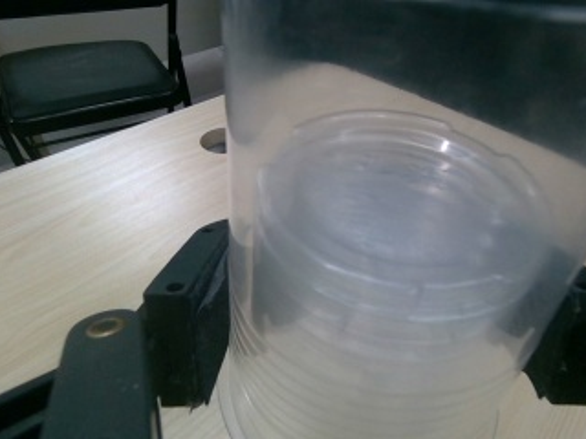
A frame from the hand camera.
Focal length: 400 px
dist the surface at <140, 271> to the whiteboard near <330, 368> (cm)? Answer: Not in the image
Point to a chair. Answer: <72, 77>
